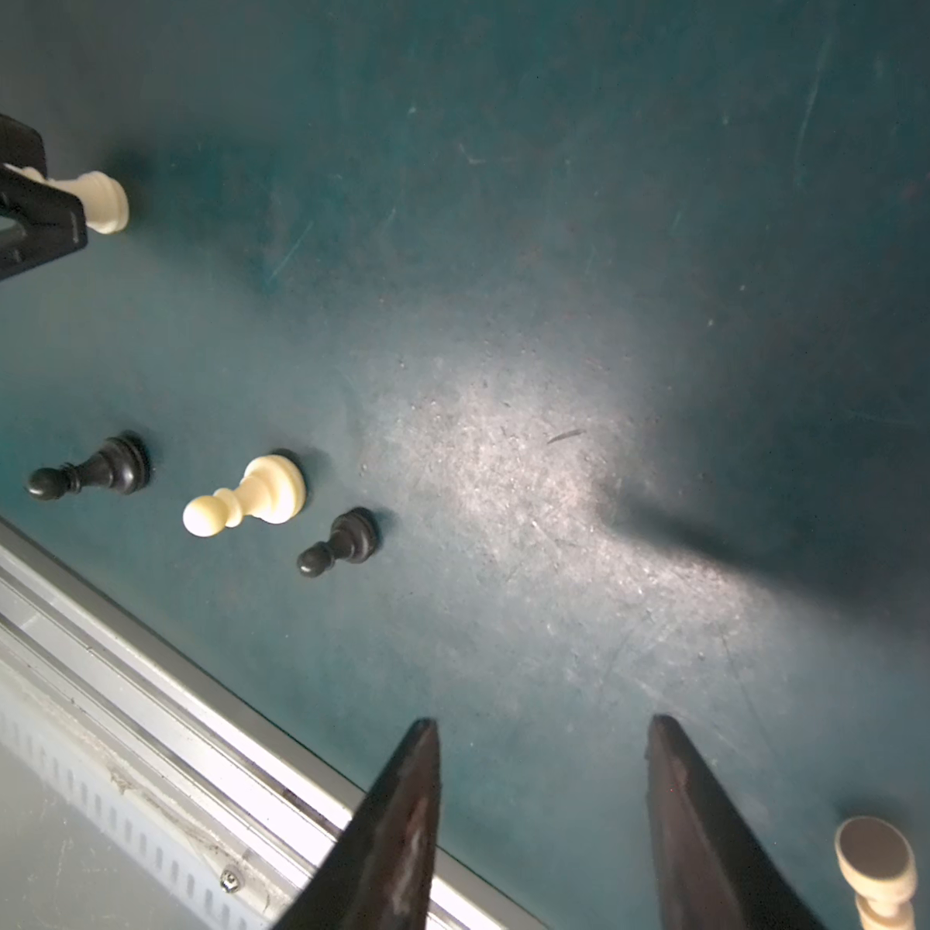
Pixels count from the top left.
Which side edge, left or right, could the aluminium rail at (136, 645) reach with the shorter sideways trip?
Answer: left
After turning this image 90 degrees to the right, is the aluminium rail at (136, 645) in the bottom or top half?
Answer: top
